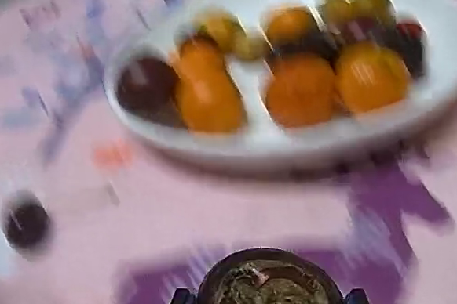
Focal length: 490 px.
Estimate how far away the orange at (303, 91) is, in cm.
27.0
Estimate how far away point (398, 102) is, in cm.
24.6
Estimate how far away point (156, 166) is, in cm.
28.2
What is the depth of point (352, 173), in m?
0.246
